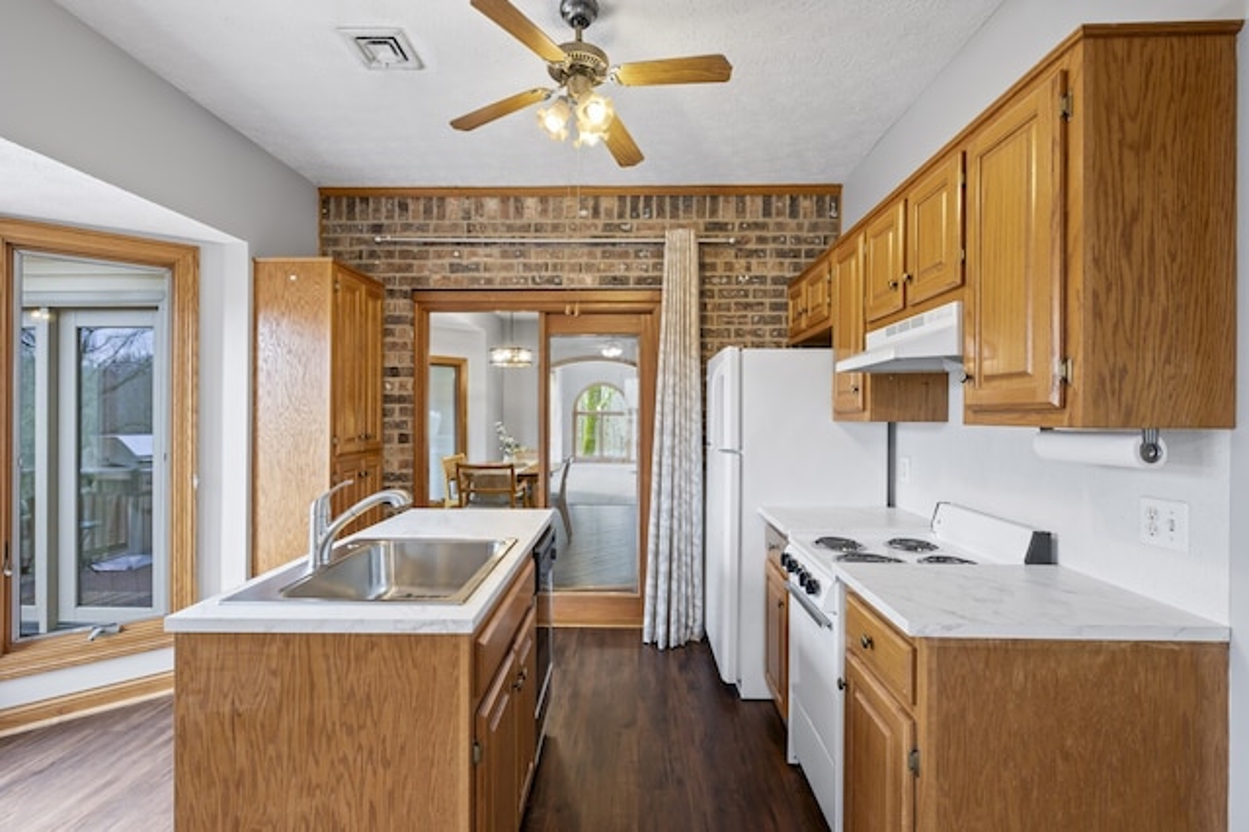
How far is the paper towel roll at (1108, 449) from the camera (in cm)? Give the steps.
Opposite edges: (1032, 448), (1167, 450)
True size ≈ 32.6 cm
Size in the image = sqrt((1167 - 1032)^2 + (450 - 448)^2) = 135 px
Focal length ≈ 640 px
Depth = focal length * true size / size in the image = 640 * 32.6 / 135 = 154.5 cm
